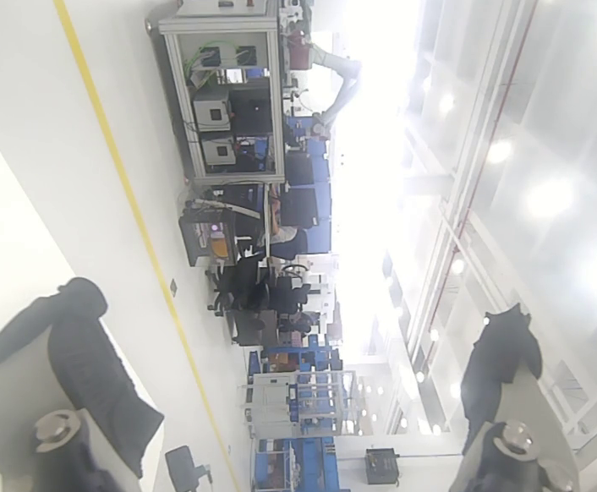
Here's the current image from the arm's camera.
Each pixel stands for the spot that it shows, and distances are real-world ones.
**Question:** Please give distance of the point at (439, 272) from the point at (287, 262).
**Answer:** Looks like 3.01 meters.

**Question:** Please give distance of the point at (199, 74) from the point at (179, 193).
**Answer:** Looks like 0.89 meters.

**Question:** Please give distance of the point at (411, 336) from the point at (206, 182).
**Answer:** Looks like 5.19 meters.

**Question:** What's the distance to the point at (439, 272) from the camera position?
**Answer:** The point at (439, 272) sits about 6.42 meters away.

